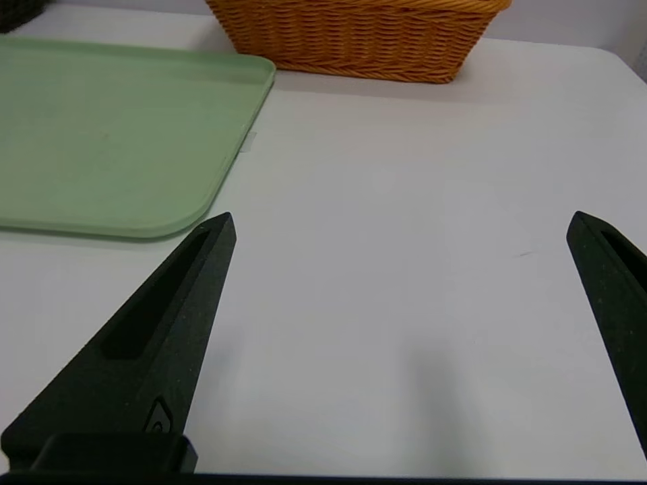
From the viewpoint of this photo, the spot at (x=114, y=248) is 258 millimetres away.
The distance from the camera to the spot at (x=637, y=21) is 529 millimetres.
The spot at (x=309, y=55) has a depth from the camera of 437 millimetres.
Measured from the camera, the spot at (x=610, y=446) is 168 millimetres away.
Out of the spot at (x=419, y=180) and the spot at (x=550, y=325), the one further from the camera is the spot at (x=419, y=180).
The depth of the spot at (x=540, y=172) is 324 millimetres.
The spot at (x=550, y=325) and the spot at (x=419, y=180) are 140 millimetres apart.
